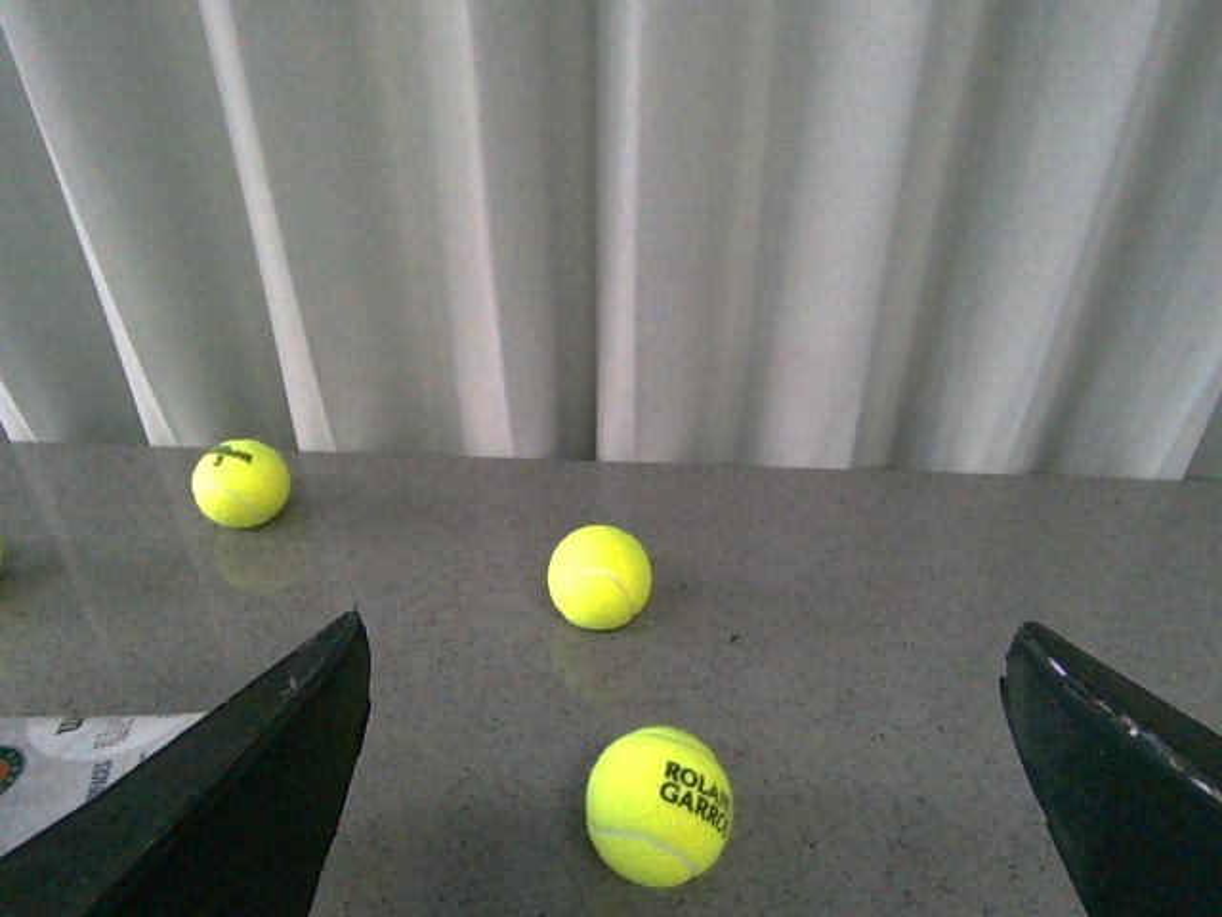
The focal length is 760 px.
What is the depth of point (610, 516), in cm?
62.6
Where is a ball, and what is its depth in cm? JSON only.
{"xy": [659, 801], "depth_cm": 32.9}
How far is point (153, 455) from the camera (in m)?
0.704
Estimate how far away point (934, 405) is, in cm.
70.3
